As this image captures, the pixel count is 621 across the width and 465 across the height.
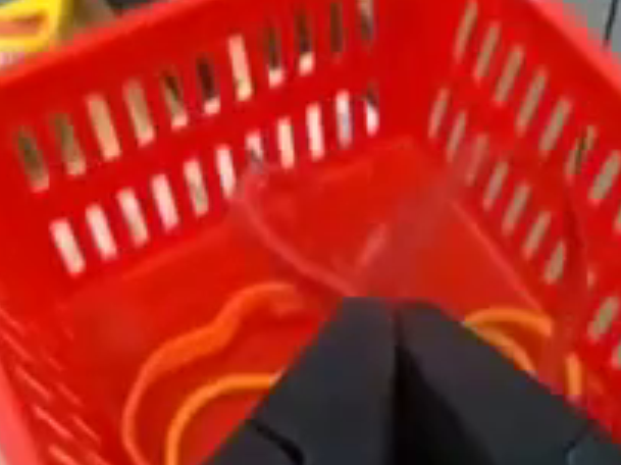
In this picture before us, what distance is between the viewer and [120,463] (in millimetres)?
181

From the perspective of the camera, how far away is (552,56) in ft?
0.573

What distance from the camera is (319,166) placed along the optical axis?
213 millimetres

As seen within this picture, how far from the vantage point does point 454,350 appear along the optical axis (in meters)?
0.091

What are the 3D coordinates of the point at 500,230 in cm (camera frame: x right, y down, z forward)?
(3.9, 0.0, 20.5)

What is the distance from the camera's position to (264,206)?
0.208 meters

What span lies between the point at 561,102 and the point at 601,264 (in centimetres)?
3.1

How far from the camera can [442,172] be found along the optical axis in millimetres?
214

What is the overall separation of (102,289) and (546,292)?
8.8cm

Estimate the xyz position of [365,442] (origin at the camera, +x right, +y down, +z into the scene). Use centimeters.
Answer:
(0.4, 1.5, 7.3)

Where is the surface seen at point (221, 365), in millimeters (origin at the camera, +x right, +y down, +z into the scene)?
(-17, 25, 192)

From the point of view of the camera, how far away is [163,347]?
0.191 meters

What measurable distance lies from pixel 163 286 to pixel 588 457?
138 millimetres

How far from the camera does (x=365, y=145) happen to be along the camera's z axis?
0.216 metres

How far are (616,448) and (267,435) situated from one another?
0.025m

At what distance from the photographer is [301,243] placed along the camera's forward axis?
0.207 metres

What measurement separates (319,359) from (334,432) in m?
0.015

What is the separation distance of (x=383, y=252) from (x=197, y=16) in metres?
0.064
